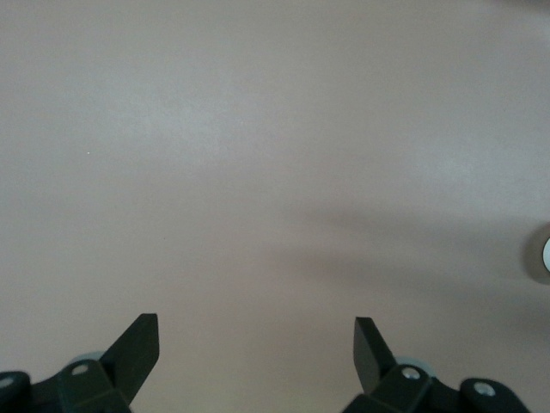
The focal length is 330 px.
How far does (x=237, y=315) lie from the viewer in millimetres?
644

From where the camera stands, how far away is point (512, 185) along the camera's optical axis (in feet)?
1.980

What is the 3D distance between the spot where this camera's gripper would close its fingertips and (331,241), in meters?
0.471

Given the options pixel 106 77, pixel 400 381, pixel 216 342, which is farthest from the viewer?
pixel 216 342

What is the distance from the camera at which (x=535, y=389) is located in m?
0.647

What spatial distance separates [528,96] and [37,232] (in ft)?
3.072

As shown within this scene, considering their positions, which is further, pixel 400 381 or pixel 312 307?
pixel 312 307

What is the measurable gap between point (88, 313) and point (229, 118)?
1.536 ft

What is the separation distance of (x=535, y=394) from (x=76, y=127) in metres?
1.012

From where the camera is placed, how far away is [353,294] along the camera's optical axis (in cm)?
63.4

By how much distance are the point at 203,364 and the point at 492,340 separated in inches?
22.34

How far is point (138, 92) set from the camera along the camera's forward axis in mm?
594

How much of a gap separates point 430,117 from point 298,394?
586 millimetres

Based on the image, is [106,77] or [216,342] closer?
[106,77]

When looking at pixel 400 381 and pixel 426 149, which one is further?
pixel 426 149

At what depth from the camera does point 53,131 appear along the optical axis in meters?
0.605

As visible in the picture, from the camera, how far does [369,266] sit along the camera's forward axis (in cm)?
62.7

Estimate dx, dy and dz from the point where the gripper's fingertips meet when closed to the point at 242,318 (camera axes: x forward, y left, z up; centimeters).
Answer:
(48.0, 5.7, -14.8)

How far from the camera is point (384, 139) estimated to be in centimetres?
59.7

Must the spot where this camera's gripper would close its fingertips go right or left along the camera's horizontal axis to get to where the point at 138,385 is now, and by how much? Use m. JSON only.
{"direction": "left", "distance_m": 0.044}

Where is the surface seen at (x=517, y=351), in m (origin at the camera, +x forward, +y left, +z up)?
(0.640, -0.465, -0.274)

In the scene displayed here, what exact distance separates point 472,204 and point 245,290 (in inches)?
17.79

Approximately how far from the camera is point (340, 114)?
593mm

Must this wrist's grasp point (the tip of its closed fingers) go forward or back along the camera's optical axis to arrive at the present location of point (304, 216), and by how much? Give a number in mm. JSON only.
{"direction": "forward", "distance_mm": 453}

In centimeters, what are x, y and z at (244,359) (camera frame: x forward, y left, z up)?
(65.5, 6.6, -29.4)

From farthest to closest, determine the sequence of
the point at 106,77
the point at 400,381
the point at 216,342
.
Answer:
1. the point at 216,342
2. the point at 106,77
3. the point at 400,381

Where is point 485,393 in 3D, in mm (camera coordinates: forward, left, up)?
(95, -60, -53)
